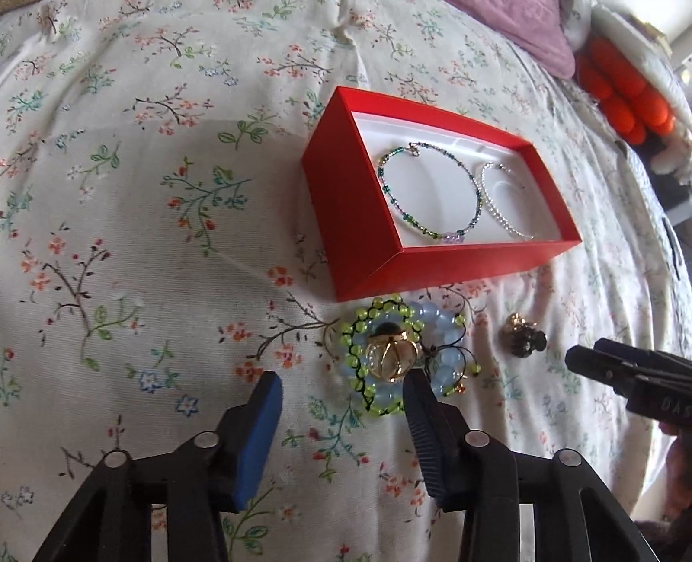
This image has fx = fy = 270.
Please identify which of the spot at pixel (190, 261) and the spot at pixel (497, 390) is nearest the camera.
The spot at pixel (190, 261)

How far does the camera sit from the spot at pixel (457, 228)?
~16.1 centimeters

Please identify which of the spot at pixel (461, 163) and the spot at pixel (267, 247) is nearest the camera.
The spot at pixel (267, 247)

